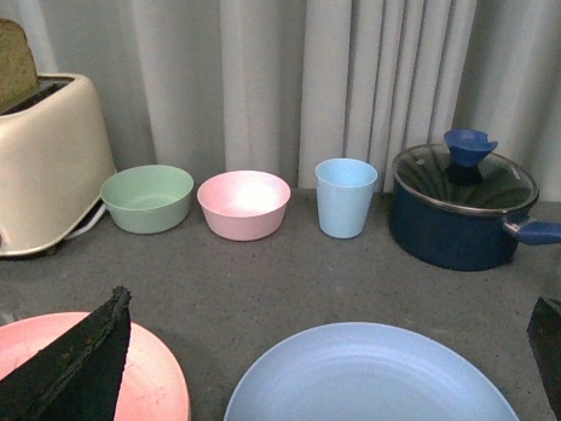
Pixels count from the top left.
Which side of the image centre is crowded by the pink plate at <156, 397>, left or right? Answer: left
The light blue plate at <377, 416> would linger in the frame longest under a pan in which direction, right or left? Answer: right
